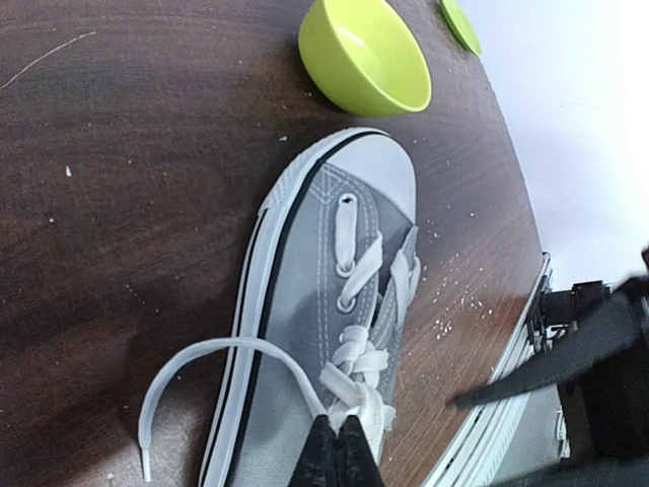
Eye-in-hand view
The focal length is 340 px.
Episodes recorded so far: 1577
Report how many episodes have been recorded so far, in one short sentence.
So far, 1577 episodes have been recorded.
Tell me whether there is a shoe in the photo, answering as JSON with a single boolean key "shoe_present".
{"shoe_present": true}
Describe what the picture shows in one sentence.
A grey canvas shoe with white laces lies on a dark brown wooden surface near a yellow-green bowl, with dark gripper parts visible at the edge of the view.
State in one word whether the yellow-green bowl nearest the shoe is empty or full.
Empty
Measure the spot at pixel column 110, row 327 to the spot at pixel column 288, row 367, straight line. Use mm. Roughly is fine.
About 76 mm.
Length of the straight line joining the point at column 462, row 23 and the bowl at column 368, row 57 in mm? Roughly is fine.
About 448 mm.
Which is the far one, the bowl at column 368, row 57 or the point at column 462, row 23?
The point at column 462, row 23.
